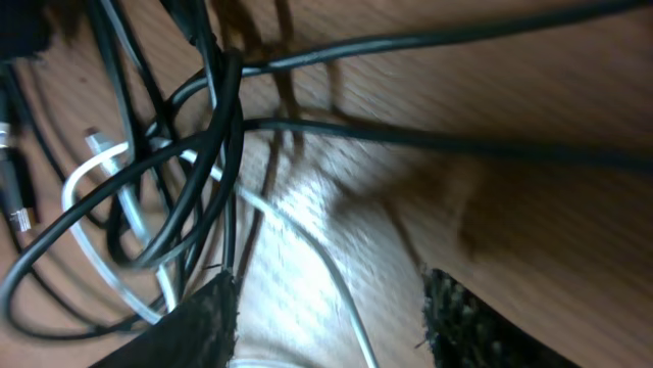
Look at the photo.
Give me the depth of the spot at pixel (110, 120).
15.0 centimeters

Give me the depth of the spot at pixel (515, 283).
10.6 centimeters

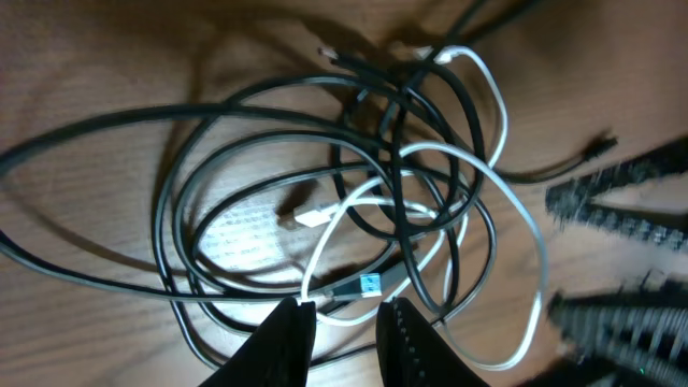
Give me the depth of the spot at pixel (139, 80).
14.0 centimeters

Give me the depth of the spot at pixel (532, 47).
20.9 centimeters

